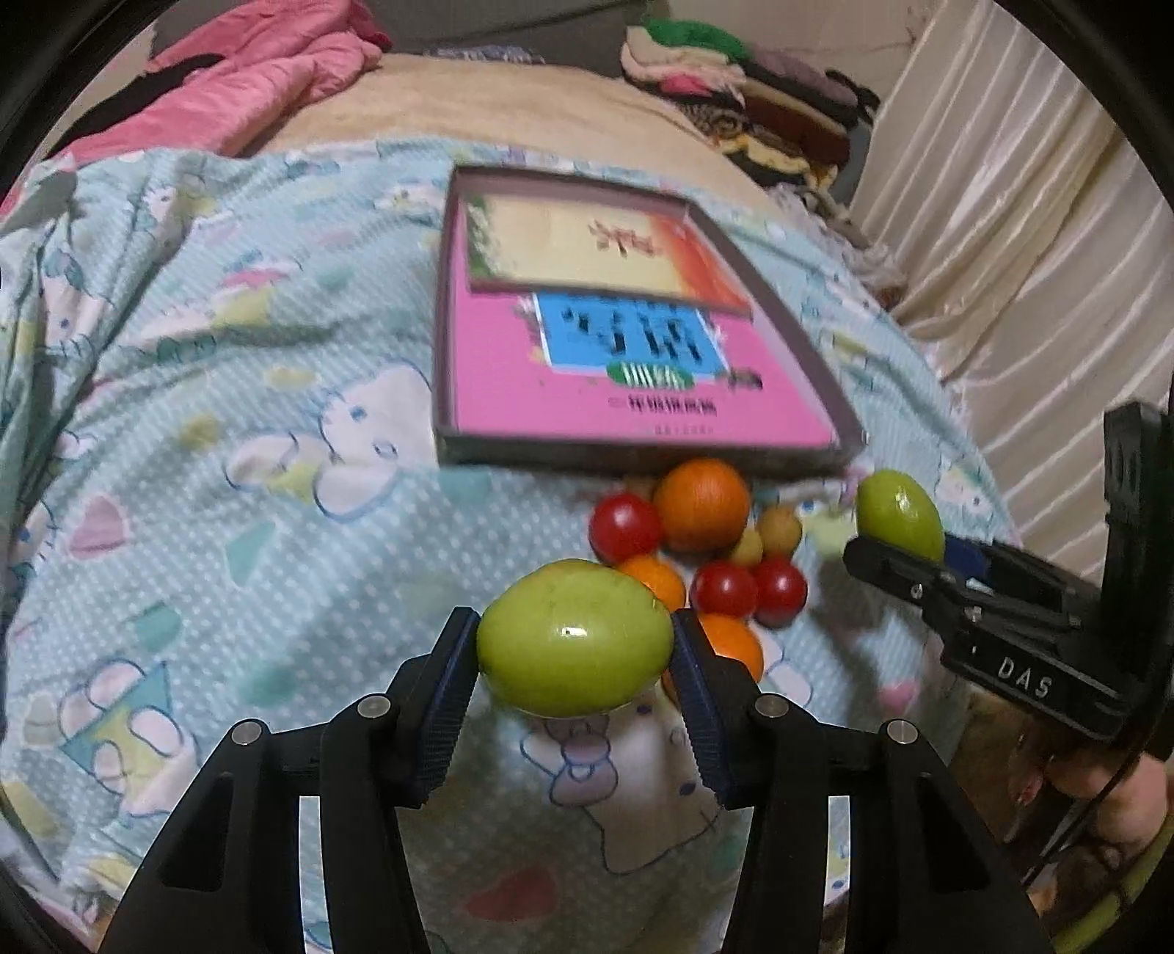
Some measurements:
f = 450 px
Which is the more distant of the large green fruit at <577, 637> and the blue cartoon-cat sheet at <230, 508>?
That's the blue cartoon-cat sheet.
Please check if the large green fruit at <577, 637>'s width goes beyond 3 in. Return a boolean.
False
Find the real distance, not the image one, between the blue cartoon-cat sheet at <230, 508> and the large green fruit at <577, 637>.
Estimated: 0.147 m.
